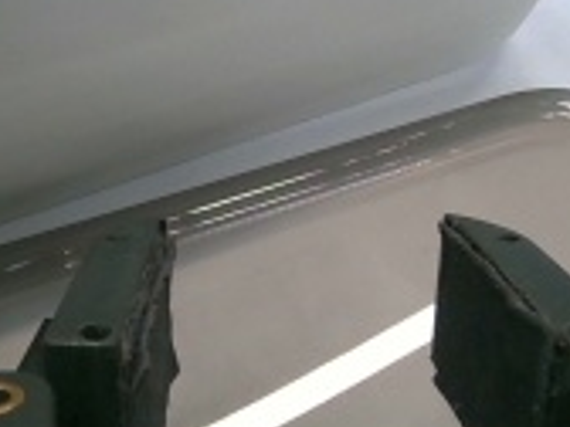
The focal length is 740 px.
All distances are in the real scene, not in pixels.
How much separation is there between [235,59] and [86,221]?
47mm

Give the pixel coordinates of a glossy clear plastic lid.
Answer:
(527, 198)

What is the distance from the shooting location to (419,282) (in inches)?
6.50

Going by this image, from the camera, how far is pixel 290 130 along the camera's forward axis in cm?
18.6

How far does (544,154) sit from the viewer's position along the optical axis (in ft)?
0.650

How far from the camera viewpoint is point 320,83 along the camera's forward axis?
0.177 meters

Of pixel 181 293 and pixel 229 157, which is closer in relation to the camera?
pixel 181 293

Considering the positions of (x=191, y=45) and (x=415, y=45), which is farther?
(x=415, y=45)

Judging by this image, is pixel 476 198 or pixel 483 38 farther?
pixel 483 38

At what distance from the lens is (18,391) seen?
2.67 inches

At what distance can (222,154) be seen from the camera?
0.577ft

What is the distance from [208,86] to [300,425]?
7.0 cm

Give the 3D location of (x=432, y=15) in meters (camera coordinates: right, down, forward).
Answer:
(0.035, -0.047, 0.180)

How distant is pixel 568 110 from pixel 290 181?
8.8 centimetres

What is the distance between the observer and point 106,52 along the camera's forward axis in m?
0.127

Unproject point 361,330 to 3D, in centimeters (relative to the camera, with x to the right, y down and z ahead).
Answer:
(1.6, 2.4, 15.4)

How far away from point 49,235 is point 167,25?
0.172 ft

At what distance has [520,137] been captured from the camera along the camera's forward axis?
0.200 metres
